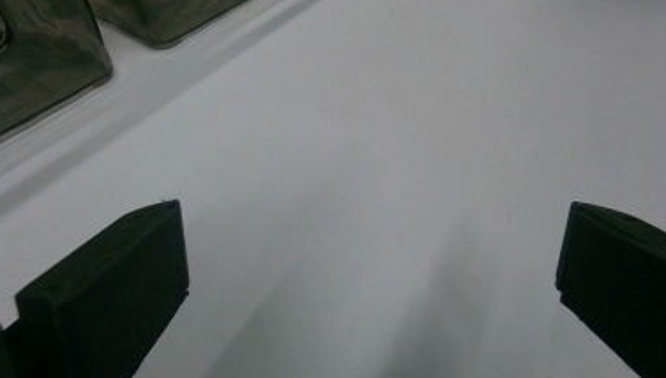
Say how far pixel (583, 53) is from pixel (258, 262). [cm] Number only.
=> 24.2
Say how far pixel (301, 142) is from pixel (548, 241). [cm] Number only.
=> 11.0
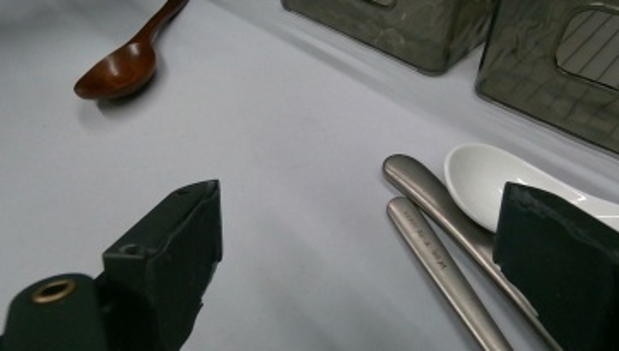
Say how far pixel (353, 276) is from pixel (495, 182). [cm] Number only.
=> 7.1
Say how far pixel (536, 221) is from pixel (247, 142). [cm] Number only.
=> 14.9
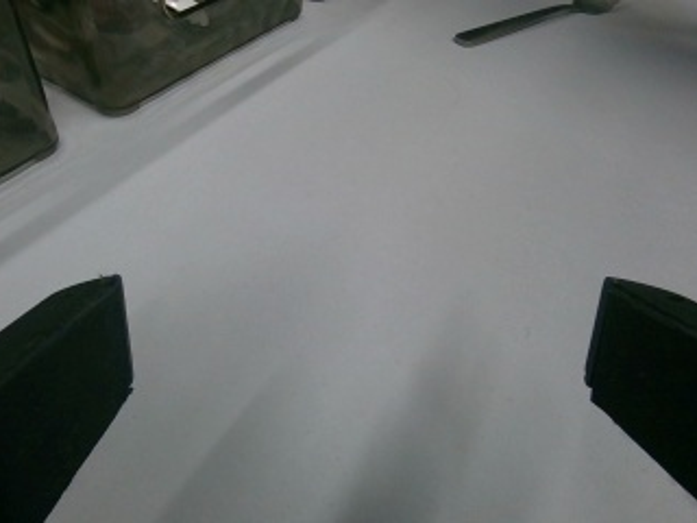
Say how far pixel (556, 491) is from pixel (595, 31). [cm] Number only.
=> 32.4
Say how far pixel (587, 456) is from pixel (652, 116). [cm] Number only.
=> 21.7
